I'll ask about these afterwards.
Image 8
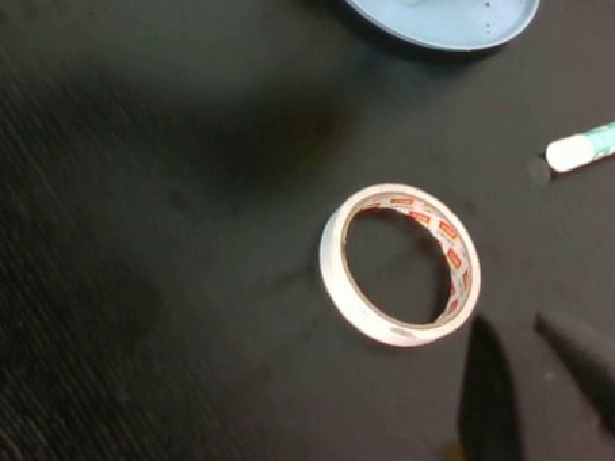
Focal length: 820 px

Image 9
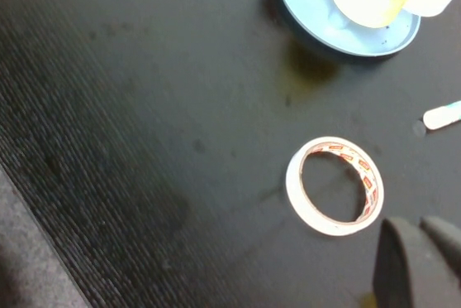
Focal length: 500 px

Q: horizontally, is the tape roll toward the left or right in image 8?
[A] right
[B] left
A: A
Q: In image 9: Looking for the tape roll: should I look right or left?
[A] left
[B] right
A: B
